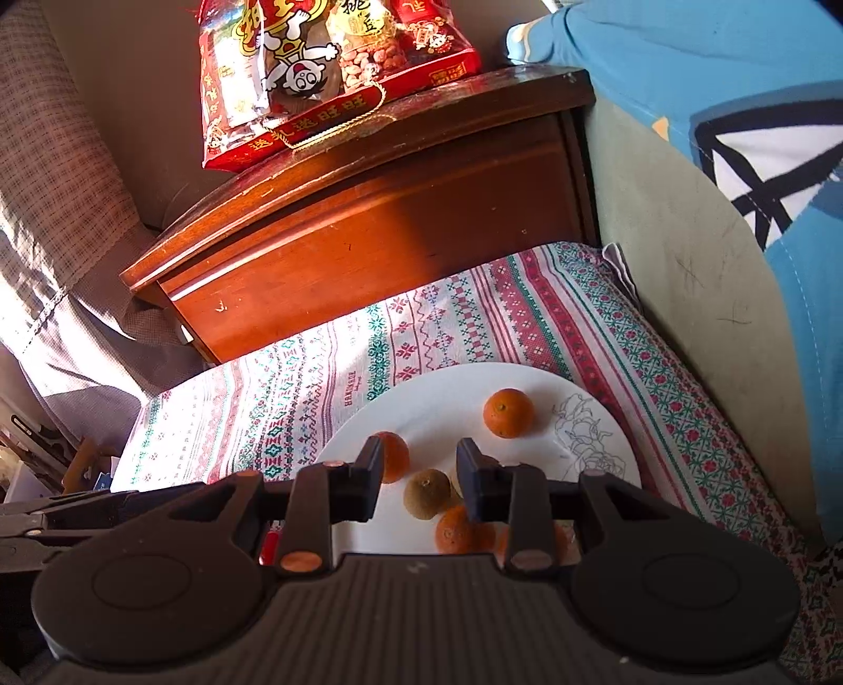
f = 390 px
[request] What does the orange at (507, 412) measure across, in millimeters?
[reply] 30 mm
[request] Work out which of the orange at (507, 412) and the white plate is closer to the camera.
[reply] The orange
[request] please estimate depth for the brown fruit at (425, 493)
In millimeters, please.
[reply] 200 mm
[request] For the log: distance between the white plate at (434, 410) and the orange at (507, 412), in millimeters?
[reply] 61 mm
